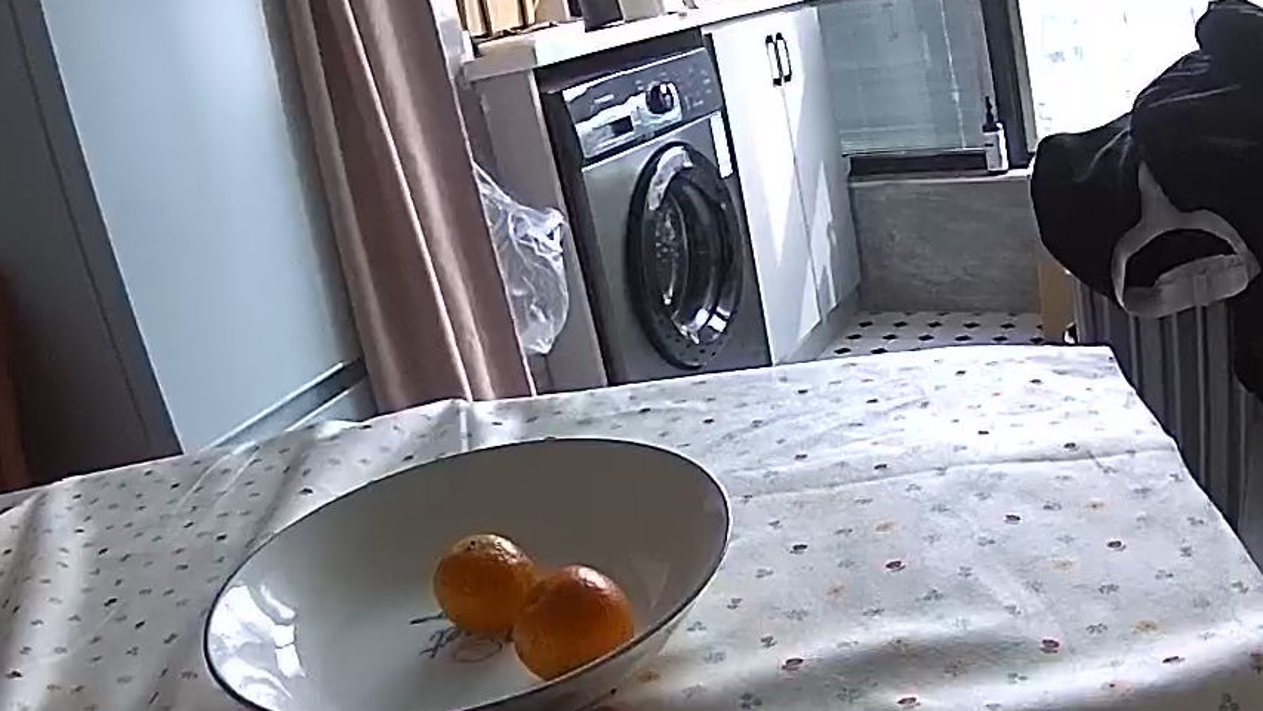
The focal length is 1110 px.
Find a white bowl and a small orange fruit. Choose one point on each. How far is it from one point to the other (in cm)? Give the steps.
White bowl: pixel (329, 630), depth ≈ 44.9 cm
Small orange fruit: pixel (484, 576), depth ≈ 41.6 cm
Difference in the image plane ≈ 7.2 cm
Depth difference = 44.9 - 41.6 = 3.3 cm
Total distance = √(difference in the image plane² + depth difference²) = √(7.2² + 3.3²) = 7.9 cm
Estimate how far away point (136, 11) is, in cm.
108.8
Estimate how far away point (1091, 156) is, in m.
1.141
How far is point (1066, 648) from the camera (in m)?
0.344
